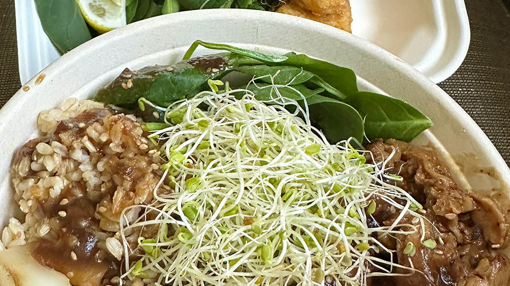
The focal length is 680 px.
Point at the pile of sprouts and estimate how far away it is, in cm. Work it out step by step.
Pixel: (261, 222)
Endpoints: (156, 199), (393, 252)
Span in pixels = sqrt((393 - 156)^2 + (252 - 199)^2) = 243 px
Actual span: about 8.8 cm
Distance from the camera = focal length * actual span / span in pixels = 680 * 8.8 / 243 = 24.6 cm
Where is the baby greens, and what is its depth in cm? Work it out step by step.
Pixel: (275, 85)
Endpoints: (123, 71), (430, 121)
Span in pixels = sqrt((430 - 123)^2 + (121 - 71)^2) = 311 px
Actual span: about 12.6 cm
Distance from the camera = focal length * actual span / span in pixels = 680 * 12.6 / 311 = 27.5 cm
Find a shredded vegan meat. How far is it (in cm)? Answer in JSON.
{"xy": [441, 258], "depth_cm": 24.7}
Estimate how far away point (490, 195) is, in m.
0.257
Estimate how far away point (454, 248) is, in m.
0.251
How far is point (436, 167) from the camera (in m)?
0.264
